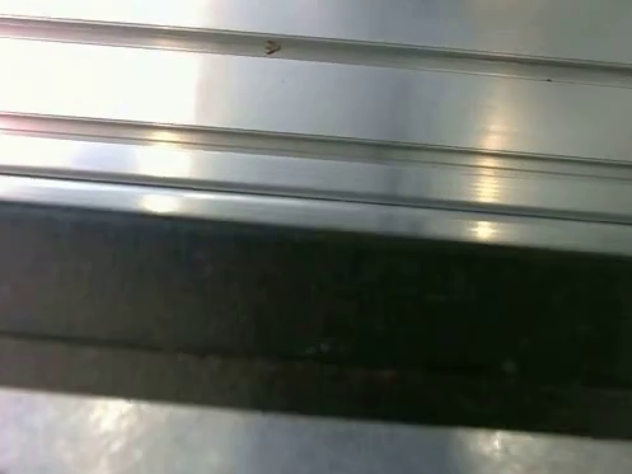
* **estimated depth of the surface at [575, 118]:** 212 millimeters
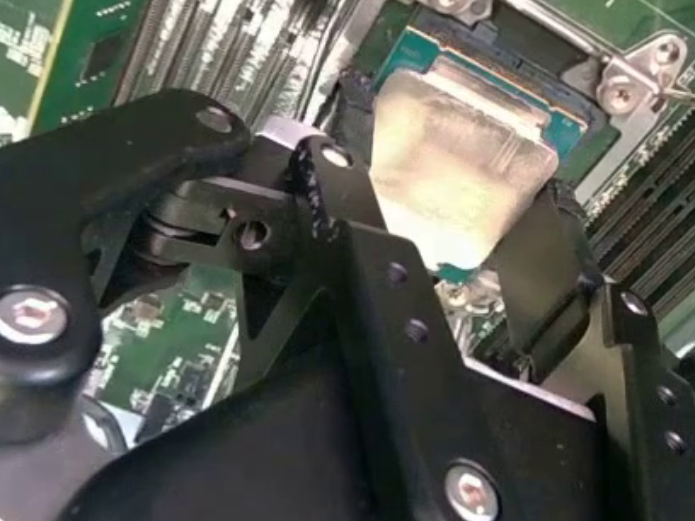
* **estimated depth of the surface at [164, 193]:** 99 millimeters
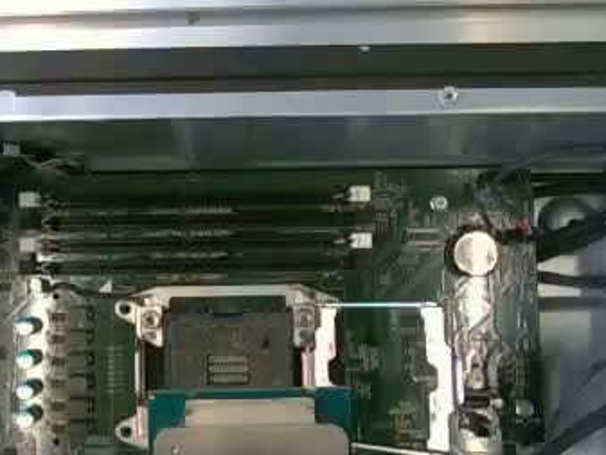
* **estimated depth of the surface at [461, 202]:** 343 millimeters
